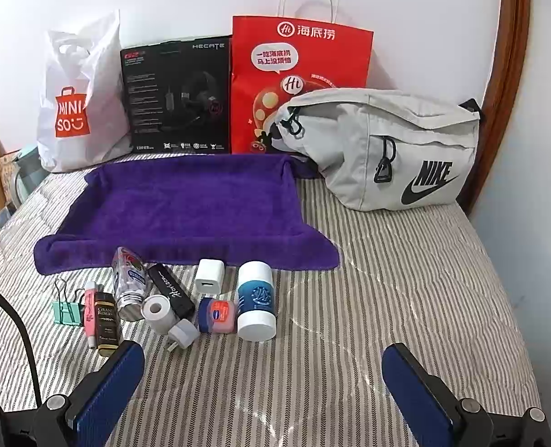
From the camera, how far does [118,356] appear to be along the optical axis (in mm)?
81

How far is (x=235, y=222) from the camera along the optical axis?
0.372 metres

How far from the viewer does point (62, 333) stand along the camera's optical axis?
0.225 meters

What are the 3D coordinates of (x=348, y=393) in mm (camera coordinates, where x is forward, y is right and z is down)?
(210, 68, 150)

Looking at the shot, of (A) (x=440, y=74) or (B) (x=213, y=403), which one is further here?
(A) (x=440, y=74)

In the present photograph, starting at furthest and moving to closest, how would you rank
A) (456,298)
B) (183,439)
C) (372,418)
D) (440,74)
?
(440,74) > (456,298) > (372,418) > (183,439)

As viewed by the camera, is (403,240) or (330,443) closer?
(330,443)

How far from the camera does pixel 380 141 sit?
354 millimetres

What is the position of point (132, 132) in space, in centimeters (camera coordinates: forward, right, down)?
(50.3, -28.9, -19.9)

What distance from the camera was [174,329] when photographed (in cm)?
22.7

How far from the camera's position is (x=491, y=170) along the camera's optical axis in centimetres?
51.7

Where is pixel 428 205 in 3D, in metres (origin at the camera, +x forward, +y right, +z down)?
(0.462, 0.282, -0.041)

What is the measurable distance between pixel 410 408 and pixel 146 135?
1.929 ft

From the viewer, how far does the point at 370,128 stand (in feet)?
1.140

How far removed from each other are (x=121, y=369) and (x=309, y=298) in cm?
23.6

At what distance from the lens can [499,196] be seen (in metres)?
0.499

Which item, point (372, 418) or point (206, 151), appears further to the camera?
point (206, 151)

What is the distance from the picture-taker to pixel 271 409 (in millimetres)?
196

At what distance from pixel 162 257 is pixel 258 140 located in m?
0.286

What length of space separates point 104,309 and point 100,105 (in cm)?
39.0

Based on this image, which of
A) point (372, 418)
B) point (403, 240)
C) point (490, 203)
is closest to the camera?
point (372, 418)

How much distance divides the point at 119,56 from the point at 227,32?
0.673 feet

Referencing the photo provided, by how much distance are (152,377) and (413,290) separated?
30.9 centimetres
